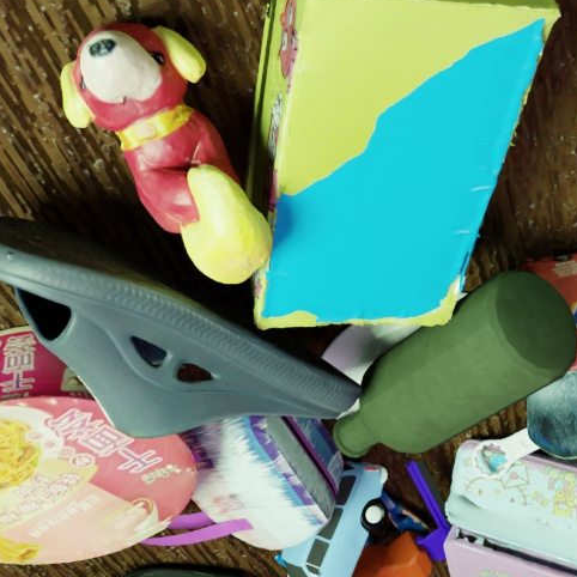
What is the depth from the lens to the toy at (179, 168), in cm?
53.5
